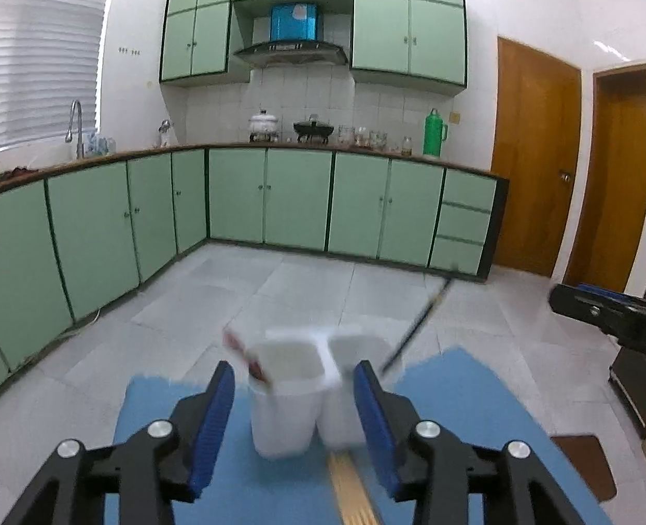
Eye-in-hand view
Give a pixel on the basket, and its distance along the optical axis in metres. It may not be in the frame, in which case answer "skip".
skip
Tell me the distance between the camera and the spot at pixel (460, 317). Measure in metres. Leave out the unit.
1.65
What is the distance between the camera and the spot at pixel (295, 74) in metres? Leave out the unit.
2.33
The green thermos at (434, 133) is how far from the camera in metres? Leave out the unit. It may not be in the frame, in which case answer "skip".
1.88
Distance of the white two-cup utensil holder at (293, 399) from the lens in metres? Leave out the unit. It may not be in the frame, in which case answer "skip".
0.25
